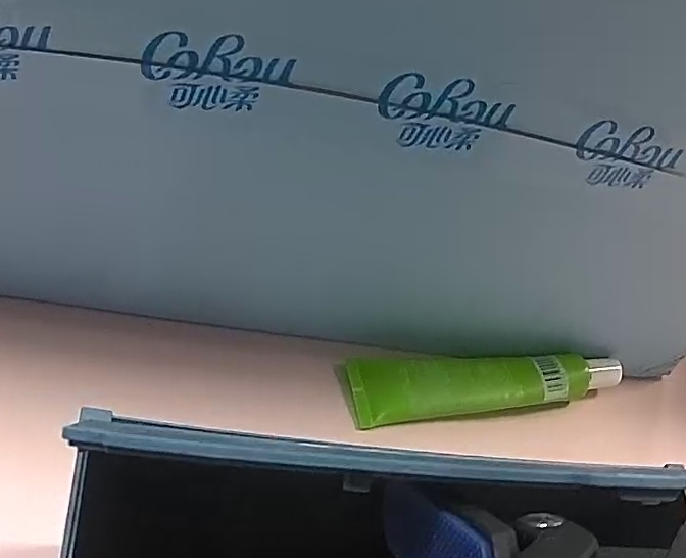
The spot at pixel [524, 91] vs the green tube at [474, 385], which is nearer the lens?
the spot at pixel [524, 91]

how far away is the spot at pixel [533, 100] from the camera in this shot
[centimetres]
around 28.7 centimetres

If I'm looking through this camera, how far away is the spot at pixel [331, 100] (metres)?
around 0.278 metres

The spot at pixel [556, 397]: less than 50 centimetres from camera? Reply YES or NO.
YES

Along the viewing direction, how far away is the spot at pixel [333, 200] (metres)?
around 0.312 metres

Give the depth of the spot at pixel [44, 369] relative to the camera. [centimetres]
around 31.8 centimetres

